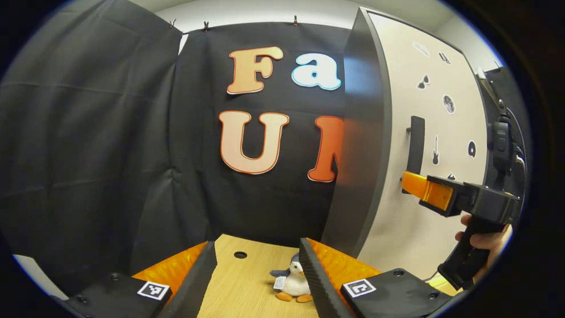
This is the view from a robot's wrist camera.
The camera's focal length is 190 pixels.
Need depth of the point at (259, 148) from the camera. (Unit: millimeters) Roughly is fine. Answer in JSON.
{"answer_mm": 793}
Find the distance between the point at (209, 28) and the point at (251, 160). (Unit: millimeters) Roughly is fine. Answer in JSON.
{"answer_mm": 955}
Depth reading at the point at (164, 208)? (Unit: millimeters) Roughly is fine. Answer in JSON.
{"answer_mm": 716}
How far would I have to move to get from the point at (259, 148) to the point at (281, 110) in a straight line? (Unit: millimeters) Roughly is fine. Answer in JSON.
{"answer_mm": 217}
